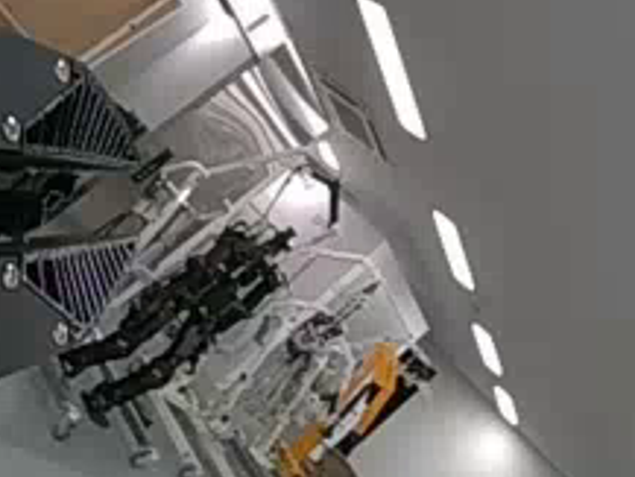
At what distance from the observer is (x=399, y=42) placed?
4.229 m

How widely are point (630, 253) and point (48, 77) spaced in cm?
385.7

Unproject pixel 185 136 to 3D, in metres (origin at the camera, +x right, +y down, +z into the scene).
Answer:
(-1.248, -0.983, 6.058)

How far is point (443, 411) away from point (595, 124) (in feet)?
18.873

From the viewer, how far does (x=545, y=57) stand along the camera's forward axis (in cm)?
299.1

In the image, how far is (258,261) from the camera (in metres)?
3.283

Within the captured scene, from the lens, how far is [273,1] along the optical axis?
5835 millimetres

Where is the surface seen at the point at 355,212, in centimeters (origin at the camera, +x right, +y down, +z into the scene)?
(46.8, -32.5, 766.5)

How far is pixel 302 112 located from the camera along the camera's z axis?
6712 mm

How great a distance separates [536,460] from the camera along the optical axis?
7.969 metres

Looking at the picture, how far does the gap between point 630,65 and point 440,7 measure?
1272 millimetres

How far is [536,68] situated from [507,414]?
19.203ft

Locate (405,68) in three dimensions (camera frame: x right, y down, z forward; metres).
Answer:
(0.628, -1.209, 4.433)

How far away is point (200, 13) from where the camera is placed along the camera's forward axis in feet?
18.439

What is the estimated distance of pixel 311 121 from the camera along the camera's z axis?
6.768 meters

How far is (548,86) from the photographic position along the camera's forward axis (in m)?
3.135
